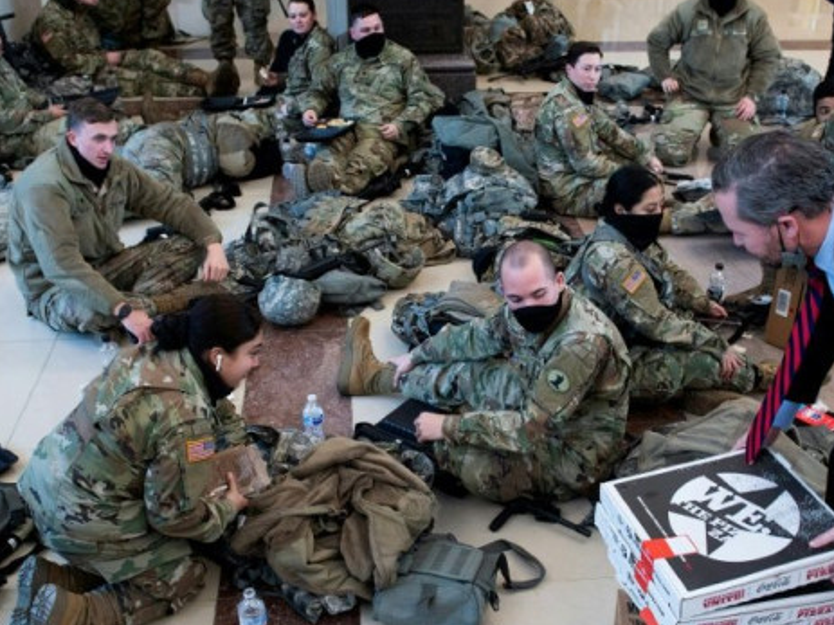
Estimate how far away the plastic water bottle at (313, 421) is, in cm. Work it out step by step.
Edge pixels: (313, 393), (313, 443)
Physical span ≈ 19.2 cm
Span in pixels = 443 - 393 = 50 px
Focal length ≈ 1020 px
Depth = focal length × physical span / span in pixels = 1020 × 19.2 / 50 = 391.7 cm
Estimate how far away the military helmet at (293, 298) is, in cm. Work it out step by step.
Edge pixels: (257, 300), (321, 300)
Physical span ≈ 30.4 cm
Span in pixels = 321 - 257 = 64 px
Depth = focal length × physical span / span in pixels = 1020 × 30.4 / 64 = 484.5 cm
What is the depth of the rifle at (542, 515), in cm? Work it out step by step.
Edge pixels: (489, 522), (594, 527)
Physical span ≈ 36.3 cm
Span in pixels = √((594 - 489)² + (527 - 522)²) = 105 px
Depth = focal length × physical span / span in pixels = 1020 × 36.3 / 105 = 352.6 cm
